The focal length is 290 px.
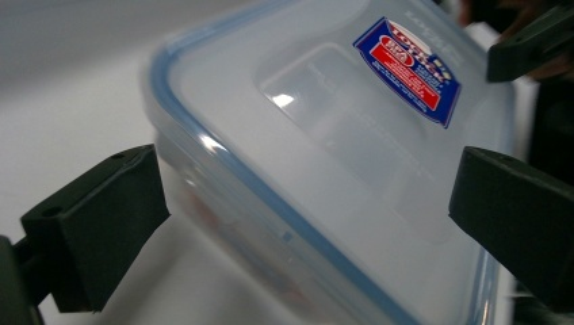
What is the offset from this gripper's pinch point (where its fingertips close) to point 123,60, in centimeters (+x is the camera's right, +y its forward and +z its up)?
(-9.5, 4.0, 5.5)

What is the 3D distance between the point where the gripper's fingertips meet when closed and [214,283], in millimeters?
63

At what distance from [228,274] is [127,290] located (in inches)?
1.49

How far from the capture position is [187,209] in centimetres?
13.0

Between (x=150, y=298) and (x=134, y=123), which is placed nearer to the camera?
(x=150, y=298)

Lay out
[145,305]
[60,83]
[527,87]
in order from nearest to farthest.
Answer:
[145,305]
[60,83]
[527,87]

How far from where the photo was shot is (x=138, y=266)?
0.11m

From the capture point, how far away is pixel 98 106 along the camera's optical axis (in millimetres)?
134

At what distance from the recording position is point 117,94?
0.463 ft

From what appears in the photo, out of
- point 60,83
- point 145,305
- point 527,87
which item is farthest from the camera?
point 527,87

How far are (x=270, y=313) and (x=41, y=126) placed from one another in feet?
0.40

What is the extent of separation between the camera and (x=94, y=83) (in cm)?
13.8

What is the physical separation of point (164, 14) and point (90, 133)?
94 mm

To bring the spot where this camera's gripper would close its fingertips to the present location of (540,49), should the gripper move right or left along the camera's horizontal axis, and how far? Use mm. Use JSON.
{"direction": "right", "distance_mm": 124}

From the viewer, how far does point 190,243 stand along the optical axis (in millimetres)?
124

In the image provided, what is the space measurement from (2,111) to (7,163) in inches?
0.92

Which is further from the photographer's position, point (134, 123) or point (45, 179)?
point (134, 123)

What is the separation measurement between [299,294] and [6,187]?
0.402 feet

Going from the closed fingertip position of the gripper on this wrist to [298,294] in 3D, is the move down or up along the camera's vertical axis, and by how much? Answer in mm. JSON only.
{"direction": "down", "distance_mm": 58}

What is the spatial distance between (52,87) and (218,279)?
0.11 m

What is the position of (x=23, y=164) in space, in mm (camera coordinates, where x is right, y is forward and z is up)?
(-101, 111, -1)

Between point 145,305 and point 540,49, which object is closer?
point 145,305

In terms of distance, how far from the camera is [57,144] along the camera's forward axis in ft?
0.39

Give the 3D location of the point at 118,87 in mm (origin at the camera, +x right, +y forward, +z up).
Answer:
(-83, 143, 37)

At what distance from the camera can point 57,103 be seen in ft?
0.42

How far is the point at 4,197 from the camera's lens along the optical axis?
104 mm

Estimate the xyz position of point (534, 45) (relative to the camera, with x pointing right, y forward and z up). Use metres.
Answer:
(0.129, 0.152, 0.061)
